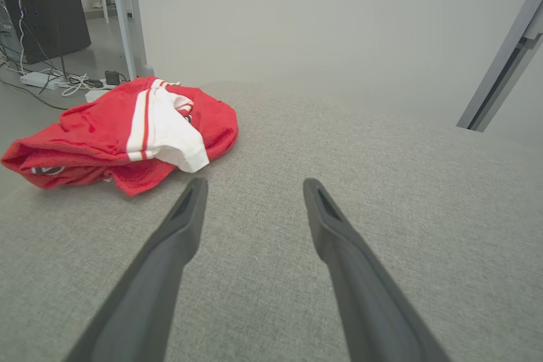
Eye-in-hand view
- To drop the dark computer tower out of the shot soonest, which way should the camera pan, left or right?
- right
- Which image half, left or right, should the arm drop a lid in so it is on the other side from the dark computer tower?
- right
- Would cropping away the left half of the photo leave the garment at column 154, row 128 in it?
- no
